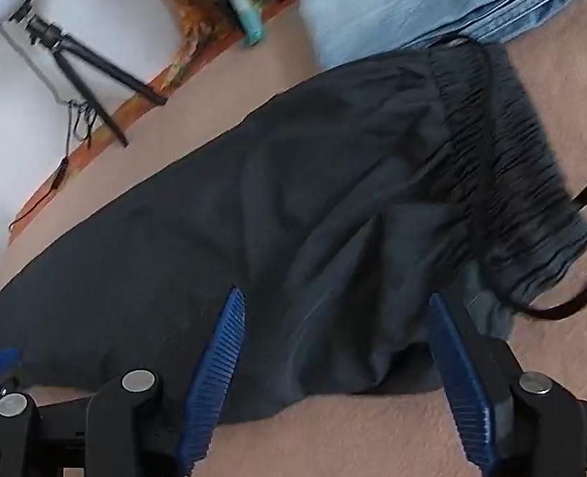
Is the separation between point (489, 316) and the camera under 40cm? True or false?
True
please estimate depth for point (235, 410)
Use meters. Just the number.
0.259
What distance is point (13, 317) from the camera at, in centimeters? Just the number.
57.0
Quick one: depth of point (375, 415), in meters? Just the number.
0.219
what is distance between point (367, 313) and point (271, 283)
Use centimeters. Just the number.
7.3
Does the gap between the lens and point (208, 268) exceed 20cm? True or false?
True
